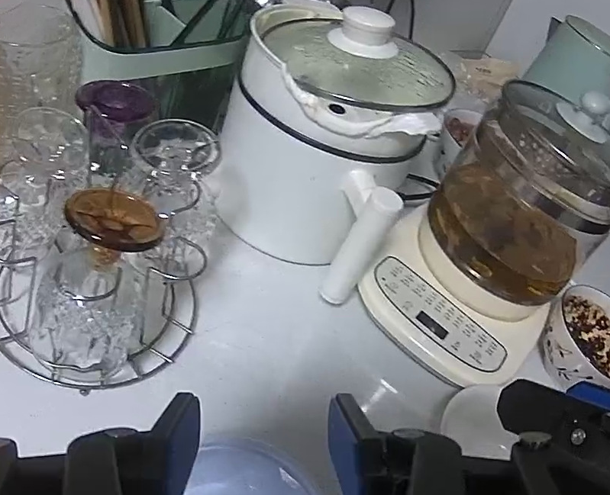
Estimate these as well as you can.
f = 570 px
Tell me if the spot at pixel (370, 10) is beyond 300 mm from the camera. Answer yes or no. yes
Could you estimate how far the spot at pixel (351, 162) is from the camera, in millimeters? 433
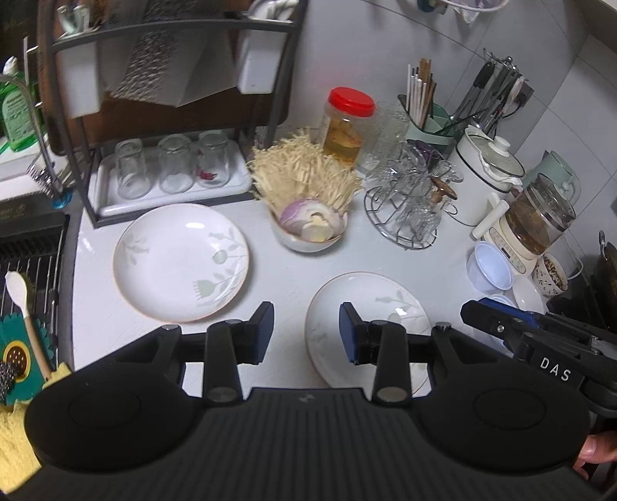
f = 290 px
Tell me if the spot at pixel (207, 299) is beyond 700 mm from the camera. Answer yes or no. no
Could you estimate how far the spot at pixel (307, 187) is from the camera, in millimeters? 409
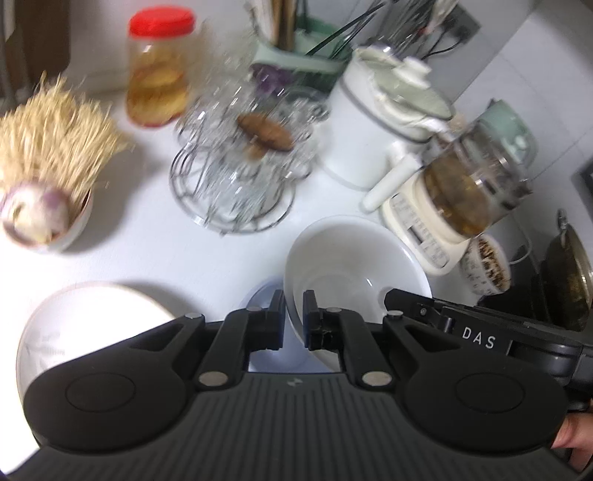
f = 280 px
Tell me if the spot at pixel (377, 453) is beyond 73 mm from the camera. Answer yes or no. no
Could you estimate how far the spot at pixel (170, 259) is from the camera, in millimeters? 283
